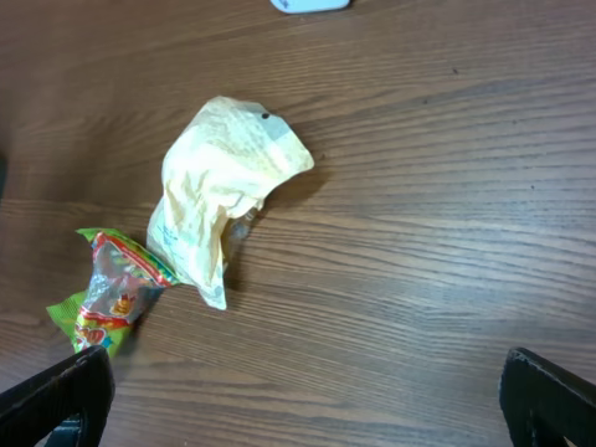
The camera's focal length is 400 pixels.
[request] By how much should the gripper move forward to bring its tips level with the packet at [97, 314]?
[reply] 258 mm
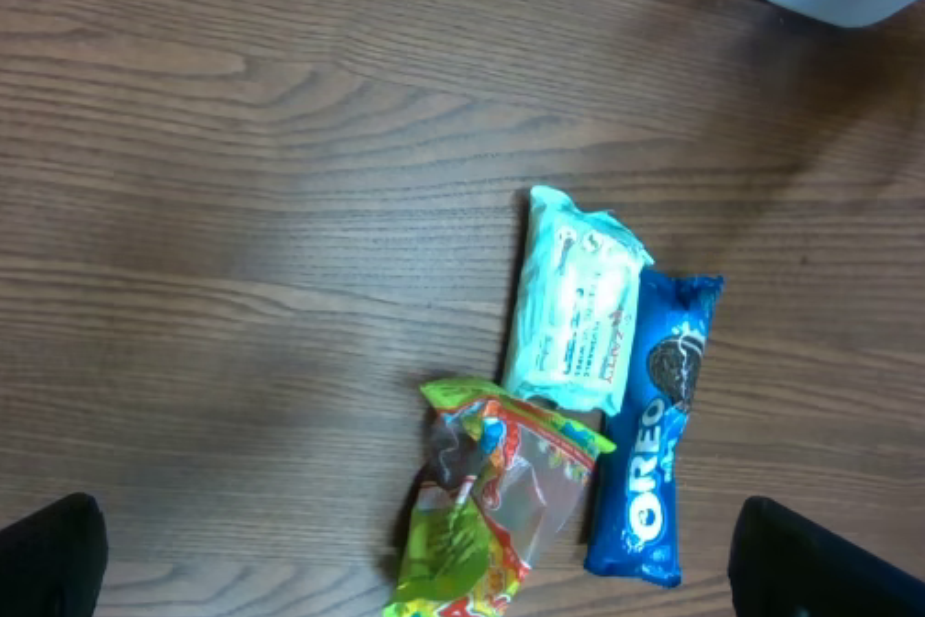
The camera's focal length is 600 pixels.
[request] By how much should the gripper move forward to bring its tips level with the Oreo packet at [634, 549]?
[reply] 187 mm
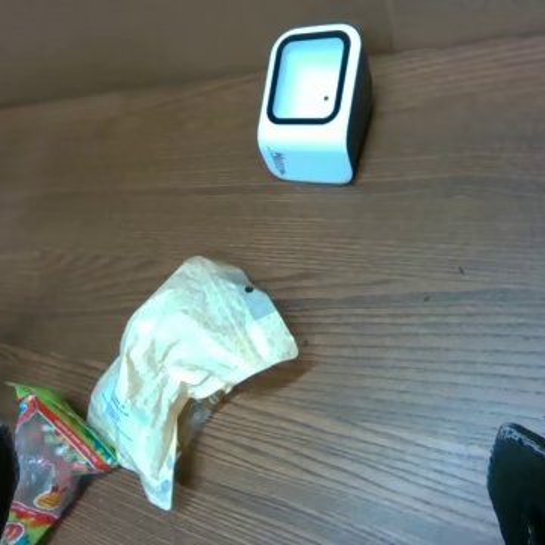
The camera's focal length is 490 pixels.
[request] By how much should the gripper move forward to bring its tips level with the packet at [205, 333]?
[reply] 268 mm
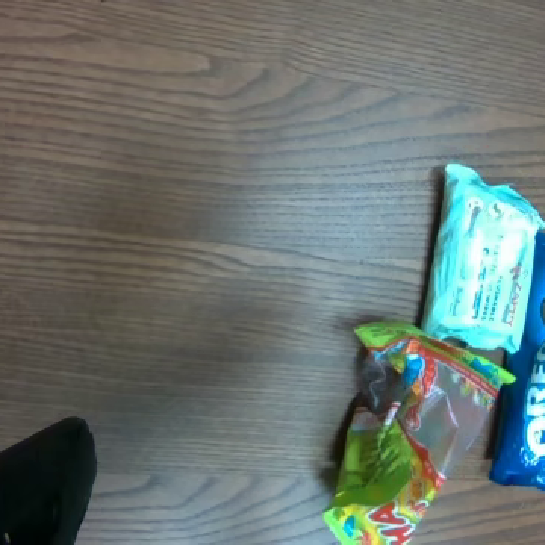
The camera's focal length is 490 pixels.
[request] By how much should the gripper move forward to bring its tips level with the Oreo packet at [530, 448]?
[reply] 191 mm
